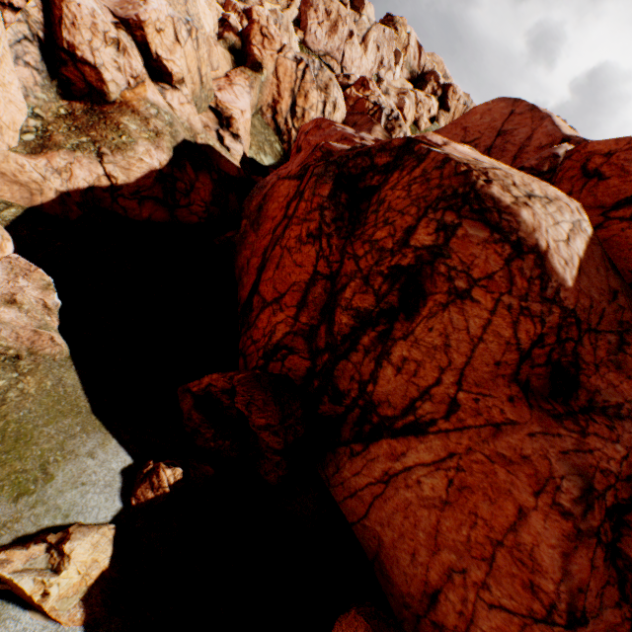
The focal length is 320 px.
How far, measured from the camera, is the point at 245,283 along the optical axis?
1639cm

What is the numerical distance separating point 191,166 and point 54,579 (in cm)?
1899

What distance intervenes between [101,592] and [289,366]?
7.77m

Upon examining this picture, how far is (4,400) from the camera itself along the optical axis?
8.73 m

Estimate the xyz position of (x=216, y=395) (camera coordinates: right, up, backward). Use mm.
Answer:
(-3484, -2791, -11094)

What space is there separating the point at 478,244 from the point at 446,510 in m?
8.35

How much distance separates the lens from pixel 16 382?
9133 mm

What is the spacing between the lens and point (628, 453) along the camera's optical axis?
9.16m

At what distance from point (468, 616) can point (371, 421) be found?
5851 millimetres

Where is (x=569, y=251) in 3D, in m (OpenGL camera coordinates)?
(7.88, 2.01, -9.83)

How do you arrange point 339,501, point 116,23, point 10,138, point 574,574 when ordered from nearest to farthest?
point 574,574, point 339,501, point 10,138, point 116,23

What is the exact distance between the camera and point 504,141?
1219 inches

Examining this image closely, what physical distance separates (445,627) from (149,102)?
989 inches

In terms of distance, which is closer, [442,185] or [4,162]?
[442,185]

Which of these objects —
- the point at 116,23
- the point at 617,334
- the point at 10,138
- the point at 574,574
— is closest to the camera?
the point at 574,574

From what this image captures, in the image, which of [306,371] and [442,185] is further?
[306,371]

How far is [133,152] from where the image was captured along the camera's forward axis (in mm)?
15633

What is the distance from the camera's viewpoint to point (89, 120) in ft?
51.4

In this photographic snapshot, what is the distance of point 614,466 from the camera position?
9.00 metres

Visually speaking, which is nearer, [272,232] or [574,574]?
[574,574]

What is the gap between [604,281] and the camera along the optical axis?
9.88m

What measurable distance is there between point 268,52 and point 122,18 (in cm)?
1723

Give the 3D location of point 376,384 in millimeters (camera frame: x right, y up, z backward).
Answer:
(2152, -2431, -11195)
